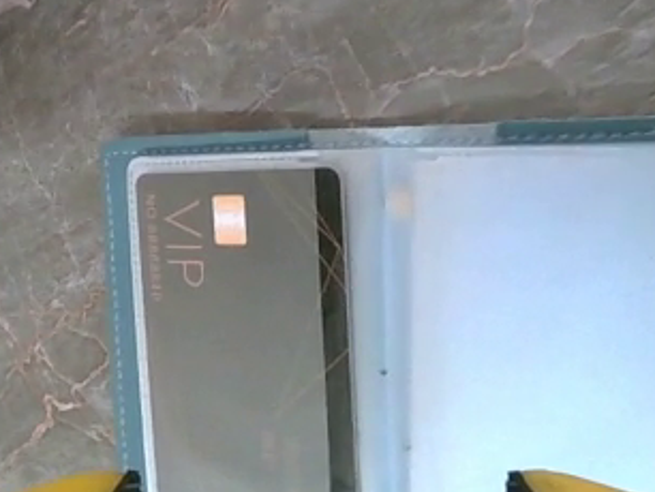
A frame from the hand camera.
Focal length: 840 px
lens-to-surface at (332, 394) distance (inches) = 6.9
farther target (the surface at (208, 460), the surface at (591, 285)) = surface at (208, 460)
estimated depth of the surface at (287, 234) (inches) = 6.9
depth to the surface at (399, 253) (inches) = 6.4
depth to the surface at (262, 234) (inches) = 7.1
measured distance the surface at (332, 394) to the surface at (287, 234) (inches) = 1.4
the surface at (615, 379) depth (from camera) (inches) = 5.6
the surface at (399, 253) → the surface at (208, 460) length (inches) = 2.8
